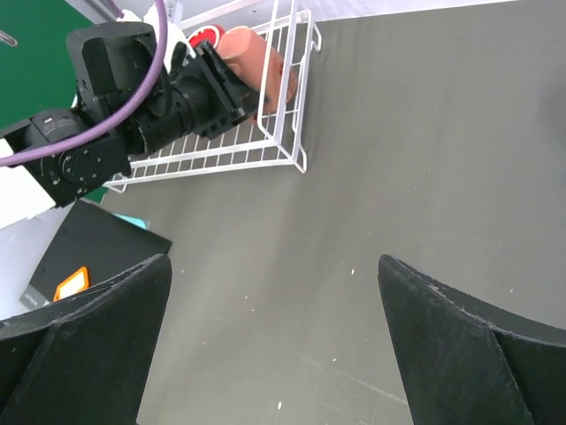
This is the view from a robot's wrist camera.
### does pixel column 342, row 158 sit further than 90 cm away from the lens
no

